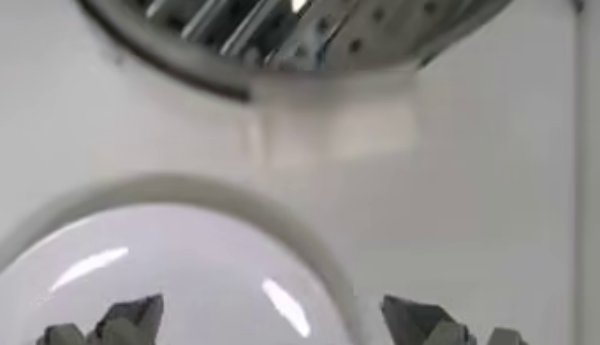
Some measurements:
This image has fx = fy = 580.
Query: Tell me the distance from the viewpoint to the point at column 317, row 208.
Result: 48.0 centimeters.
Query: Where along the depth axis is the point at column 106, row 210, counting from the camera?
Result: 44.5 centimeters.
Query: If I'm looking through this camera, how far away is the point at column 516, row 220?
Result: 51.6 centimeters.
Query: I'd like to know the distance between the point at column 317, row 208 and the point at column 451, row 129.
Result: 13.7 centimeters.
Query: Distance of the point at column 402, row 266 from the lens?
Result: 49.1 centimeters.
